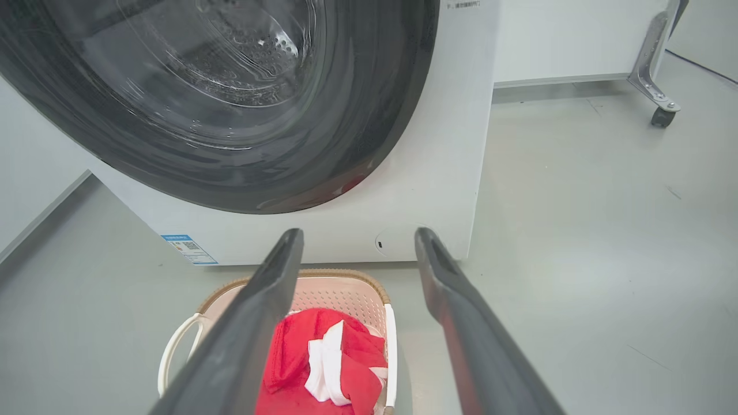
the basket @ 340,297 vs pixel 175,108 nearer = pixel 175,108
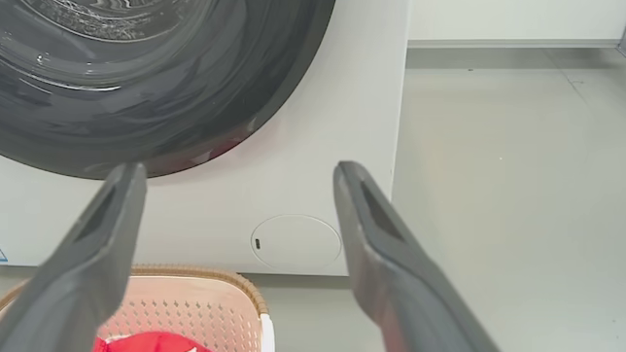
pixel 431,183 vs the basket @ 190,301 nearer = basket @ 190,301
